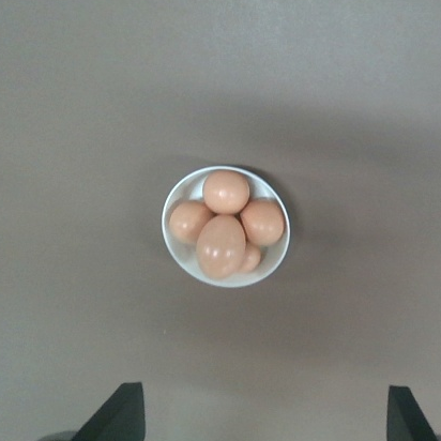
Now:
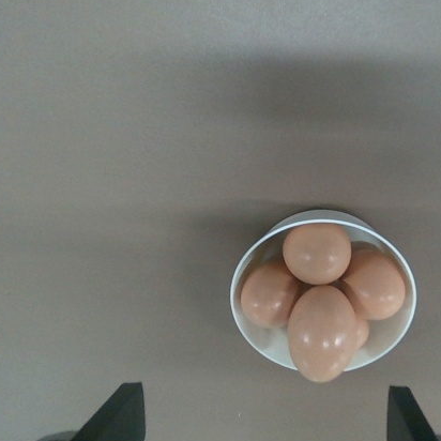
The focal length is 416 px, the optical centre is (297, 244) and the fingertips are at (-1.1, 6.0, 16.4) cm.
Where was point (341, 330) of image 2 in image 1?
[233, 246]
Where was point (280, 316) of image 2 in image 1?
[194, 234]
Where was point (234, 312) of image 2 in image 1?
[164, 229]
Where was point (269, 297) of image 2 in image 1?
[187, 219]
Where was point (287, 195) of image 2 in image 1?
[215, 156]
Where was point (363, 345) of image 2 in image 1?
[255, 267]
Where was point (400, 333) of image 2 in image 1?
[278, 259]
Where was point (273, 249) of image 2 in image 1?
[197, 190]
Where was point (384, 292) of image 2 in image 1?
[267, 224]
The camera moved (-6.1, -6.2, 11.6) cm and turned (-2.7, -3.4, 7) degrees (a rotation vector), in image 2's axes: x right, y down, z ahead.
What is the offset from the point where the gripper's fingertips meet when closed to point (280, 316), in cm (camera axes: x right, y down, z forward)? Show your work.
In image 1: (194, 234)
Lens distortion: small
Corrected for the turn = (194, 234) rotated by (2.7, 3.4, -7) degrees = (218, 226)
Disparity in y = 226 - 316 = -90 px
Pixels from centre = 226 - 244 = -18 px
Depth = (focal length · move down - pixels from centre · move ahead) / disparity = (416 · (-6.2) - (-18) · 11.6) / (-90) = (-2579.2 - (-208.8)) / (-90) = -2370.4 / (-90) = 26.3 cm
Right of the camera = (x - centre x) · depth / focal length = (280 - 297) · 26.3 / 416 = -1.1 cm
Down from the camera = (y - centre y) · depth / focal length = (316 - 244) · 26.3 / 416 = 4.6 cm
Offset = (right, down, depth) - fingertips = (-1.1, 4.6, 26.3) - (-1.1, 6.0, 16.4) = (0.0, -1.4, 9.9) cm
Would the fingertips close on that exact spot? no
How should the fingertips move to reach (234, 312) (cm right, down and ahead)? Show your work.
In image 1: (164, 229)
Lens distortion: small
Corrected for the turn = (164, 229) rotated by (2.7, 3.4, -7) degrees = (188, 224)
Disparity in y = 224 - 312 = -88 px
Pixels from centre = 224 - 244 = -20 px
Depth = (focal length · move down - pixels from centre · move ahead) / disparity = (416 · (-6.2) - (-20) · 11.6) / (-88) = (-2579.2 - (-232)) / (-88) = -2347.2 / (-88) = 26.7 cm
Right of the camera = (x - centre x) · depth / focal length = (234 - 297) · 26.7 / 416 = -4.0 cm
Down from the camera = (y - centre y) · depth / focal length = (312 - 244) · 26.7 / 416 = 4.4 cm
Offset = (right, down, depth) - fingertips = (-4.0, 4.4, 26.7) - (-1.1, 6.0, 16.4) = (-2.9, -1.6, 10.3) cm
Would the fingertips close on that exact spot? no
